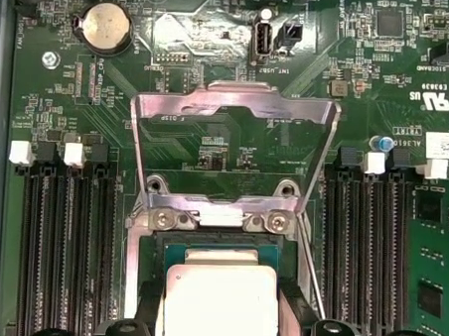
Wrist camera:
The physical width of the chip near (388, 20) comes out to 0.01 metres.
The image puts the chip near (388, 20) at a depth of 0.17 metres.
